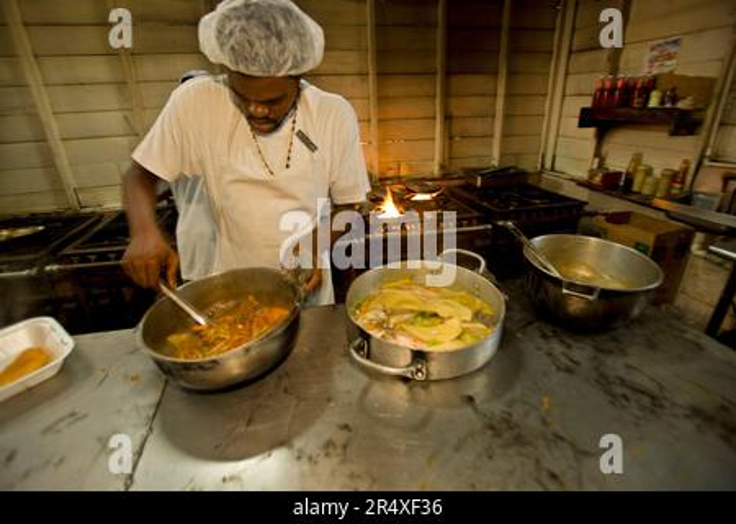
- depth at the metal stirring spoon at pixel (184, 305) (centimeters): 98.9
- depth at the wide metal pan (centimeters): 85.9
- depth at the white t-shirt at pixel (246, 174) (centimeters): 129.6
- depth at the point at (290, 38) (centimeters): 106.5
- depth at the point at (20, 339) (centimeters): 103.0
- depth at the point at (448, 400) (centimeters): 88.6
